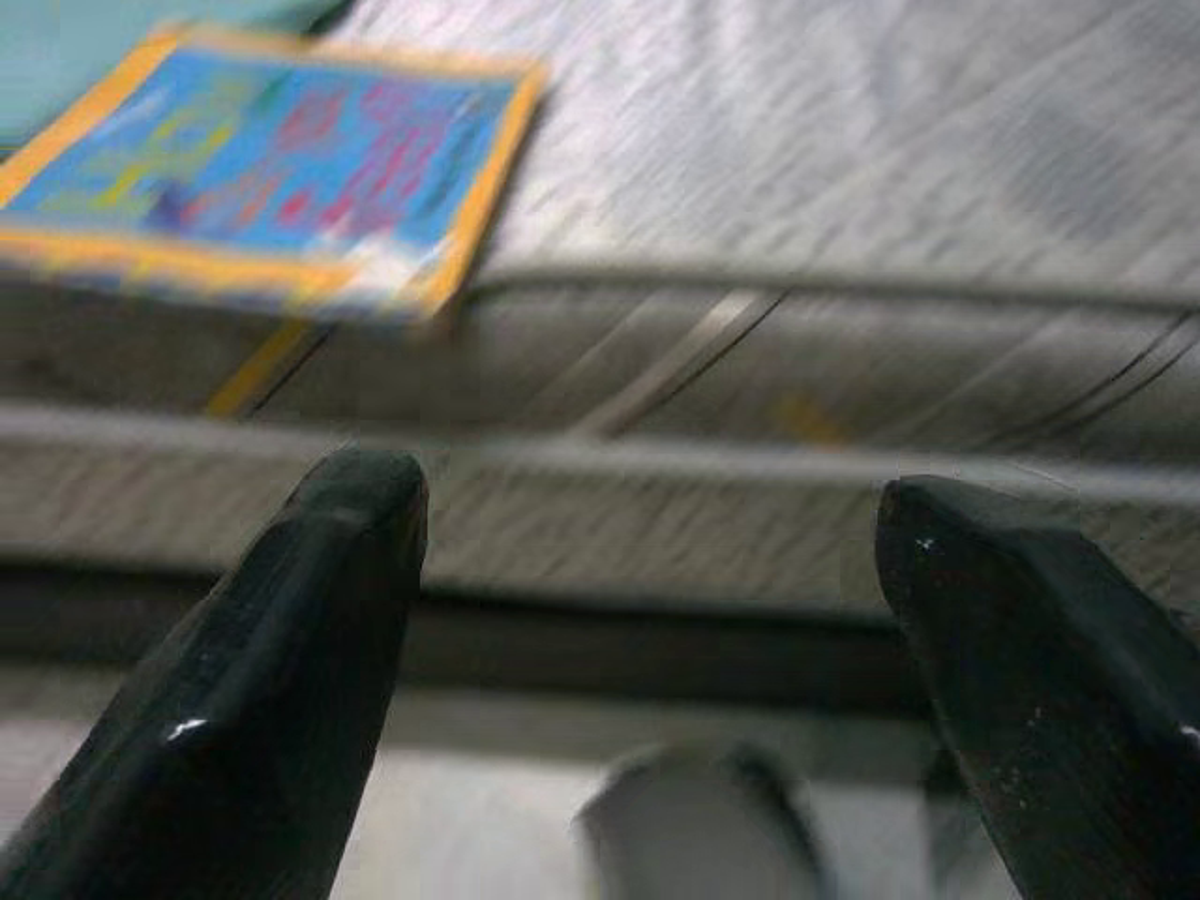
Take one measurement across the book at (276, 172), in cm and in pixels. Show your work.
Real size ≈ 18.3 cm
Edges: (25, 144), (498, 198)
Size in pixels = √((498 − 25)² + (198 − 144)²) = 476 px
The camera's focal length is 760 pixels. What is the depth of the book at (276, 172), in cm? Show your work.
Distance = focal length × real size / size in pixels = 760 × 18.3 / 476 = 29.2 cm
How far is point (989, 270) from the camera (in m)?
0.261
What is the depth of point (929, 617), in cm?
8.8
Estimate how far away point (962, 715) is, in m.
0.081
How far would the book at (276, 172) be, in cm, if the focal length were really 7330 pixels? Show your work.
Distance = focal length × real size / size in pixels = 7330 × 18.3 / 476 = 281.8 cm
